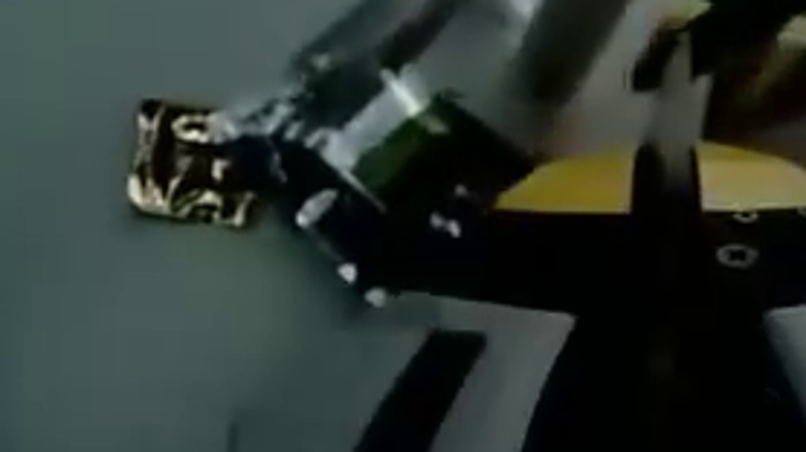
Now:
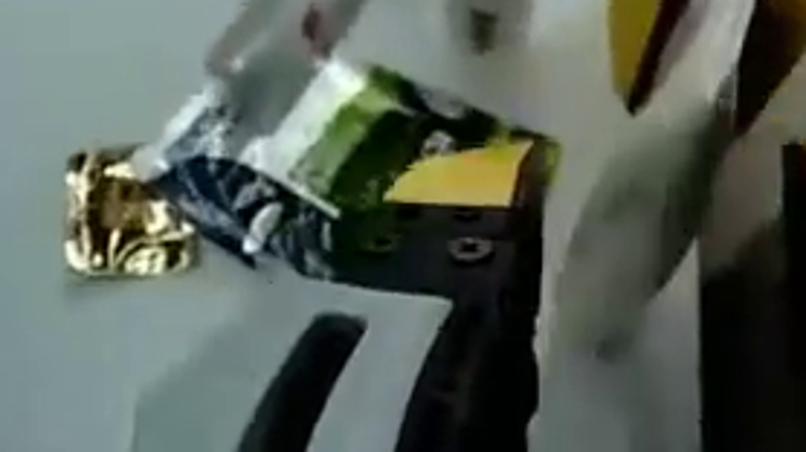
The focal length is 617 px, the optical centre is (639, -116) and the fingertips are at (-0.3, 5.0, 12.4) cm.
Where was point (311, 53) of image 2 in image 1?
[381, 67]
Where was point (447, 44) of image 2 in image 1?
[505, 89]
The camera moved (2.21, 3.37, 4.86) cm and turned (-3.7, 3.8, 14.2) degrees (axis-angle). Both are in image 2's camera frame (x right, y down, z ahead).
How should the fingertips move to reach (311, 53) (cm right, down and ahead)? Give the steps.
Match in image 1: (381, 67)
Lens distortion: too large to triangulate
Estimated depth ≈ 25.3 cm
Right of the camera ≈ -15.5 cm
Down from the camera ≈ 8.0 cm
From the fingertips = (right, down, depth) − fingertips = (-15.5, 8.0, 25.3) − (-0.3, 5.0, 12.4) = (-15.2, 3.0, 12.9) cm
Between the fingers? no
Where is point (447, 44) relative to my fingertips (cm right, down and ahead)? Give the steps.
Match in image 1: (505, 89)
Lens distortion: too large to triangulate
Estimated depth ≈ 28.2 cm
Right of the camera ≈ -9.3 cm
Down from the camera ≈ 7.8 cm
From the fingertips = (right, down, depth) − fingertips = (-9.3, 7.8, 28.2) − (-0.3, 5.0, 12.4) = (-9.0, 2.8, 15.8) cm
Between the fingers? no
